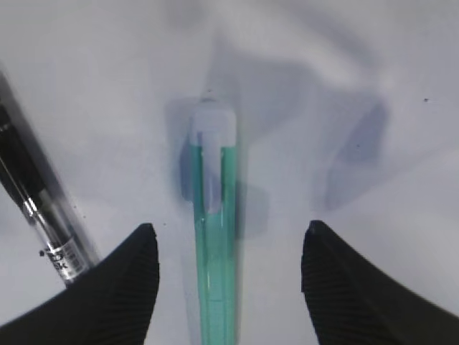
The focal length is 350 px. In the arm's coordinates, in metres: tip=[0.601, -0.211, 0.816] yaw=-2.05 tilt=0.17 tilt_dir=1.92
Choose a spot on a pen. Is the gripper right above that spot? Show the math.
Pen: at (21, 179)
Where the gripper would land: (228, 220)
Gap right in the picture ~ -0.075 m
Gap up in the picture ~ 0.010 m
Picture right, in the arm's axes = (cos(yaw), sin(yaw)) = (cos(-2.05), sin(-2.05)) = (-0.461, -0.887)
Picture up, in the arm's axes = (-sin(yaw), cos(yaw)) = (0.887, -0.461)
Move = gap right * picture right + gap up * picture up = -0.075 * (-0.461, -0.887) + 0.010 * (0.887, -0.461) = (0.043, 0.062) m
Target = tip + move = (0.601, -0.211) + (0.043, 0.062) = (0.644, -0.149) m
Distance to move = sqrt(0.043**2 + 0.062**2) = 0.075 m
Lined up (within 0.02 m)? 0.075 >= 0.02, so no
